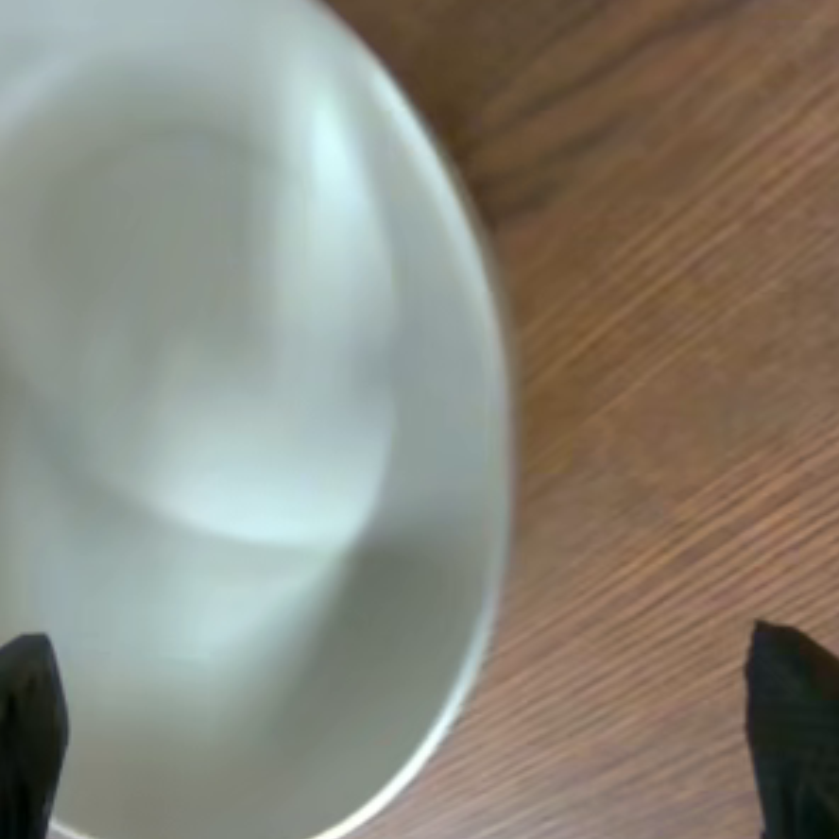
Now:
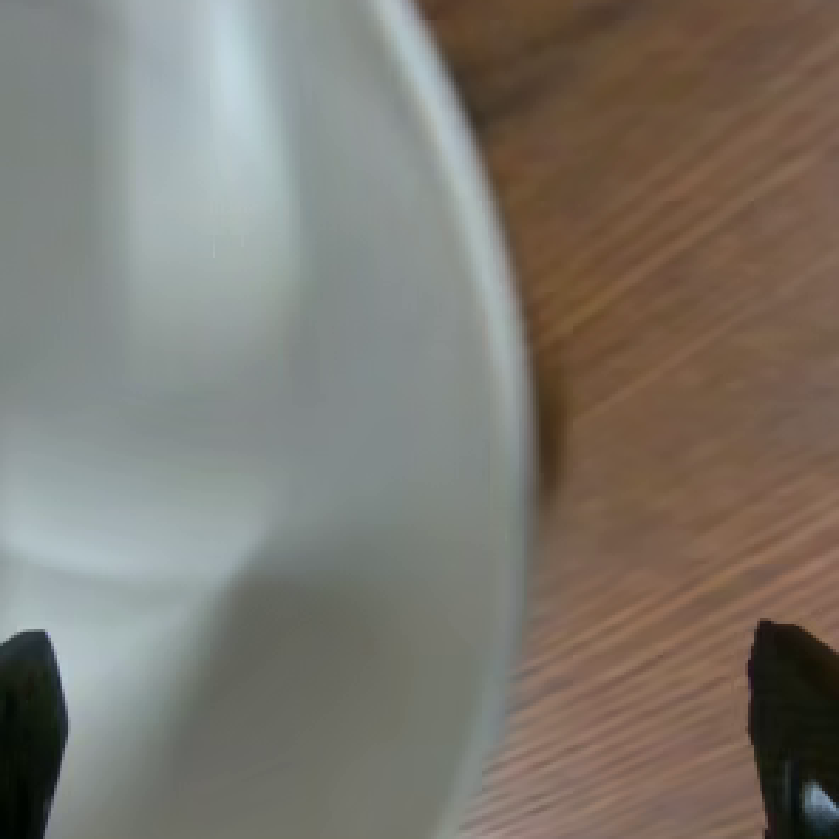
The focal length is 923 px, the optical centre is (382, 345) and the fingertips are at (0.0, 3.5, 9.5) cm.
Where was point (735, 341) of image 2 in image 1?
[694, 356]
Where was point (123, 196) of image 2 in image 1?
[268, 268]
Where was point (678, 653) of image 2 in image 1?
[674, 595]
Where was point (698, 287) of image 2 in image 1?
[667, 318]
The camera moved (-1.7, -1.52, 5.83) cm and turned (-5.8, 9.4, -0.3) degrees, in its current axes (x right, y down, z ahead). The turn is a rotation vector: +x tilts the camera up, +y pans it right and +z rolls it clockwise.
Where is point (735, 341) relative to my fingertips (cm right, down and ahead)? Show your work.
In image 1: (694, 356)
Lens distortion: small
With the camera's turn undone = (694, 356) rotated by (5.8, -9.4, 0.3) degrees = (534, 265)
Parallax in x = 534 − 735 = -201 px
Pixels from centre = 534 − 382 = 152 px
Depth = (focal length × move right − pixels from centre × move ahead) / parallax = (923 × (-1.7) − 152 × 5.83) / (-201) = (-1569.1 − 886.16) / (-201) = -2455.26 / (-201) = 12.2 cm
Right of the camera = (x − centre x) × depth / focal length = (735 − 382) × 12.2 / 923 = 4.7 cm
Down from the camera = (y − centre y) × depth / focal length = (341 − 345) × 12.2 / 923 = -0.1 cm
From the fingertips = (right, down, depth) − fingertips = (4.7, -0.1, 12.2) − (0.0, 3.5, 9.5) = (4.7, -3.6, 2.7) cm
Would closing now pinch that exact spot? no
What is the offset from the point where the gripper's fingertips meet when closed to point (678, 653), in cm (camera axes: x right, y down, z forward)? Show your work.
In image 1: (674, 595)
Lens distortion: small
With the camera's turn undone = (674, 595) rotated by (5.8, -9.4, 0.3) degrees = (509, 491)
Parallax in x = 509 − 678 = -169 px
Pixels from centre = 509 − 382 = 127 px
Depth = (focal length × move right − pixels from centre × move ahead) / parallax = (923 × (-1.7) − 127 × 5.83) / (-169) = (-1569.1 − 740.41) / (-169) = -2309.51 / (-169) = 13.7 cm
Right of the camera = (x − centre x) × depth / focal length = (678 − 382) × 13.7 / 923 = 4.4 cm
Down from the camera = (y − centre y) × depth / focal length = (653 − 345) × 13.7 / 923 = 4.6 cm
From the fingertips = (right, down, depth) − fingertips = (4.4, 4.6, 13.7) − (0.0, 3.5, 9.5) = (4.4, 1.1, 4.2) cm
Would closing now pinch that exact spot? no
